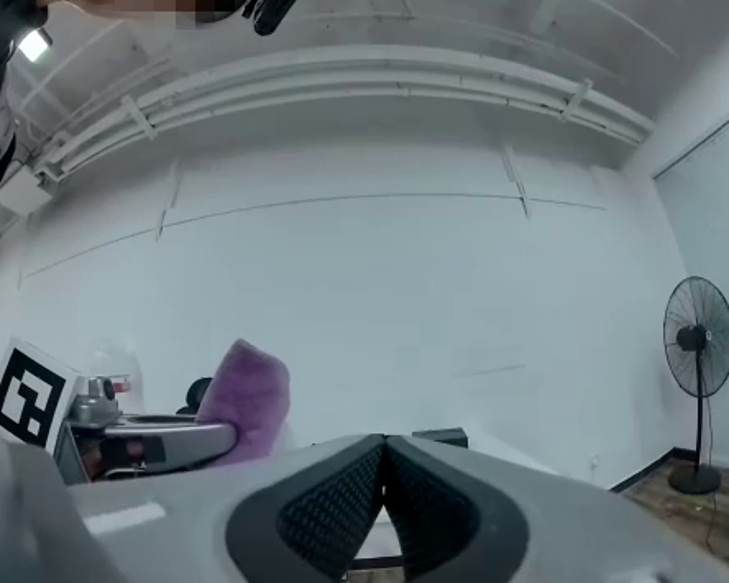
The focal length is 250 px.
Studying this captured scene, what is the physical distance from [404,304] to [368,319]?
0.200 metres

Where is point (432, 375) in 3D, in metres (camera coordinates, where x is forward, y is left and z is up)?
(1.165, -0.338, -0.417)

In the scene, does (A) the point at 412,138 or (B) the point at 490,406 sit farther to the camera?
(A) the point at 412,138

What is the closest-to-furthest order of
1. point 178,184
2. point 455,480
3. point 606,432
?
1. point 455,480
2. point 606,432
3. point 178,184

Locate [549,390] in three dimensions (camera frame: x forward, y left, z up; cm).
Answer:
(110.5, -103.0, -53.9)

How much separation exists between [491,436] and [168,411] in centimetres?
178.4

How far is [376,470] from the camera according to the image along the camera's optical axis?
3.51 inches

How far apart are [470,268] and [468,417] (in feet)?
2.623

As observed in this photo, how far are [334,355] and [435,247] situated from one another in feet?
2.588

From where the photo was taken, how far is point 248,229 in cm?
138.4

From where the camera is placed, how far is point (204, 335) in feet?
4.075

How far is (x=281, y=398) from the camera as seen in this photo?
0.671ft

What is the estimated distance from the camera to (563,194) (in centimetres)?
140.2

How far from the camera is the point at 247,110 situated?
1.657 m

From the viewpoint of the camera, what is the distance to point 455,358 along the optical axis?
1.180 meters

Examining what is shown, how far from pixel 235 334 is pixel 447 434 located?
1.151 meters

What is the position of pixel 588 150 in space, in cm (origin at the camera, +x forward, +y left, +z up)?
(152.9, -188.5, 128.9)

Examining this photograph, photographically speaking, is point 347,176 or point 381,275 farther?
point 347,176

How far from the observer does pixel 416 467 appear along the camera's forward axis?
75mm

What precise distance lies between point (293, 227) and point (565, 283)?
1656 millimetres

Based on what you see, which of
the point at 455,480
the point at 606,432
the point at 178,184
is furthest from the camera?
the point at 178,184

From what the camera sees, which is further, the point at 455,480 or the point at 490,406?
the point at 490,406

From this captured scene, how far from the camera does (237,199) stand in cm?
143.5
